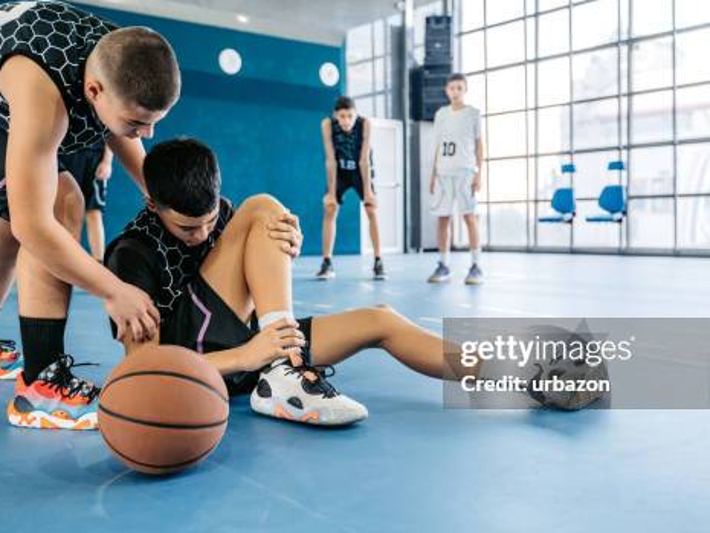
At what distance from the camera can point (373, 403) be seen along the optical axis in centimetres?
176

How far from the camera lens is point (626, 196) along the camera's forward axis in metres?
9.24

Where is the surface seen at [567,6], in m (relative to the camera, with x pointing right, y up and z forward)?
(3.12, 3.82, 10.10)

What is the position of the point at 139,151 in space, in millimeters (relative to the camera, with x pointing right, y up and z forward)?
(-577, 307, 1850)

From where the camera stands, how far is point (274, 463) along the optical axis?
4.28ft

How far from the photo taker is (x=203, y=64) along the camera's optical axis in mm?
8556

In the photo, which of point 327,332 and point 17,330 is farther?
point 17,330

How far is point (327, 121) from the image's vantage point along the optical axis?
231 inches

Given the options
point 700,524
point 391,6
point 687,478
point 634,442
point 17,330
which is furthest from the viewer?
point 391,6

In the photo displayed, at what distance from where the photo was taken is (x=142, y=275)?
1607 mm

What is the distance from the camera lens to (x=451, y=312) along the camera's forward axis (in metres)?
3.41

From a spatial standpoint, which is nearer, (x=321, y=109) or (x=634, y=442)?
(x=634, y=442)

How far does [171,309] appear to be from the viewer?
5.44 feet

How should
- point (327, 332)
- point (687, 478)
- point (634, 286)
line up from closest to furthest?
point (687, 478) < point (327, 332) < point (634, 286)

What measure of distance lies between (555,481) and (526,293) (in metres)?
3.12

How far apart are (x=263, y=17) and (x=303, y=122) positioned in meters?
1.45

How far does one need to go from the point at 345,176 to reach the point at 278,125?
3.49 metres

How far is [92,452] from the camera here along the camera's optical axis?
4.61 feet

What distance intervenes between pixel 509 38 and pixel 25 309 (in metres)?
10.5

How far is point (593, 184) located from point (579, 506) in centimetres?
1017

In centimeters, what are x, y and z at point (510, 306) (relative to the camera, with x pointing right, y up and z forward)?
(81, -21, 358)

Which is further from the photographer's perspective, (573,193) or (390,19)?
(390,19)

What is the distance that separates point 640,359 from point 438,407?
851mm
